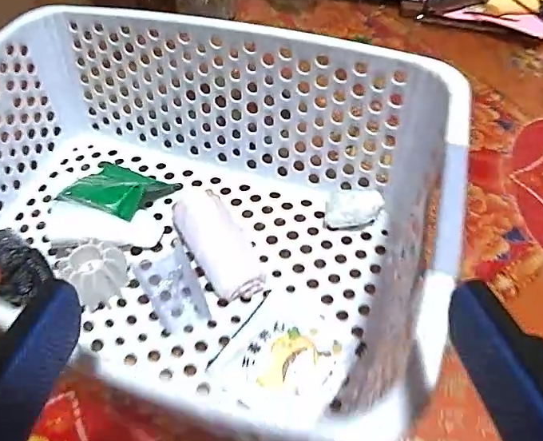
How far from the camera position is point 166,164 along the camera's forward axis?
1.207ft

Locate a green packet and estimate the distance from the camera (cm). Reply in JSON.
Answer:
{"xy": [108, 194], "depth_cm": 30.9}

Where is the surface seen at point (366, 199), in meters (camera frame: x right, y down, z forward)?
(0.065, -0.014, 0.331)

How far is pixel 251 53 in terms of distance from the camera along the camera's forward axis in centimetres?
29.0

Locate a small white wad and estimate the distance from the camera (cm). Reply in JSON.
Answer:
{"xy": [352, 210], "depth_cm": 33.0}

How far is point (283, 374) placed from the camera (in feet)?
0.863

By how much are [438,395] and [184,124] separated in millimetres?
252

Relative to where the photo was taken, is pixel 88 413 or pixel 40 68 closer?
pixel 88 413

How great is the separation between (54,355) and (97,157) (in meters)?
0.304

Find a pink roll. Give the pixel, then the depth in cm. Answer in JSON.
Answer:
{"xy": [219, 246], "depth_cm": 29.1}

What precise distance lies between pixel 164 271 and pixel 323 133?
0.135 meters

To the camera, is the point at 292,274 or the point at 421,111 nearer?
the point at 421,111

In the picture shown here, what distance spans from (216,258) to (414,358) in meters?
0.160

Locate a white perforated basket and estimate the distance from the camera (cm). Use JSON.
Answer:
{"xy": [446, 190], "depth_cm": 19.2}

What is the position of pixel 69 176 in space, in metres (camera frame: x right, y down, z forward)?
(-0.158, -0.031, 0.360)

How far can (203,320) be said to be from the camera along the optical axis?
11.18 inches

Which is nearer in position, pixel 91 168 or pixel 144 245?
pixel 144 245

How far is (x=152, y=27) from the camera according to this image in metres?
0.300

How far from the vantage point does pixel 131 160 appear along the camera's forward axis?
37.2cm

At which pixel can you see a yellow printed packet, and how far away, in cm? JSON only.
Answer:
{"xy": [283, 354], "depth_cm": 26.9}

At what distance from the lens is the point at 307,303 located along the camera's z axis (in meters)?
0.290

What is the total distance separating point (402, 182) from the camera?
0.308 meters
